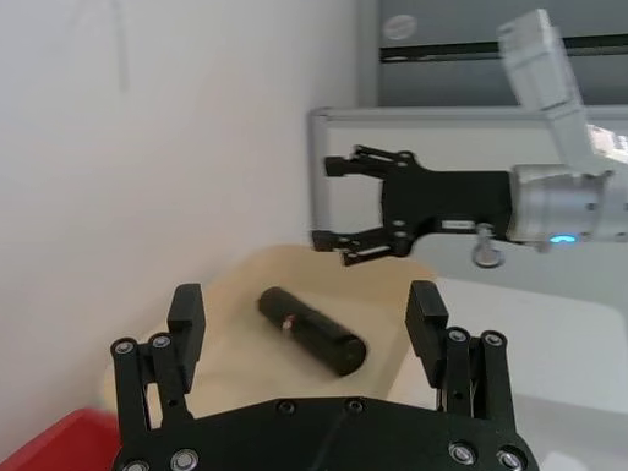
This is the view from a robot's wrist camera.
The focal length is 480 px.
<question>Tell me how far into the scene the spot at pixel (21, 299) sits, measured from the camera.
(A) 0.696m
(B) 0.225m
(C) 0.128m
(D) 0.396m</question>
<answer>D</answer>
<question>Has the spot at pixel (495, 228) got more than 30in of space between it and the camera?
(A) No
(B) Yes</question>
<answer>A</answer>
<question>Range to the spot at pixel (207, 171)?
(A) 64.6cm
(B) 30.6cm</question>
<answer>A</answer>
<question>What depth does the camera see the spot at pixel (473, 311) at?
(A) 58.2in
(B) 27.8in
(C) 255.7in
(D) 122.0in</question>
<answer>B</answer>
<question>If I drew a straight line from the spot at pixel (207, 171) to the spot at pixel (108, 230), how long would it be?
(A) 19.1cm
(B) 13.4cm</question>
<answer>A</answer>
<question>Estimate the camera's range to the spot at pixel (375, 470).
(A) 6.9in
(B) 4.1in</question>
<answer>B</answer>
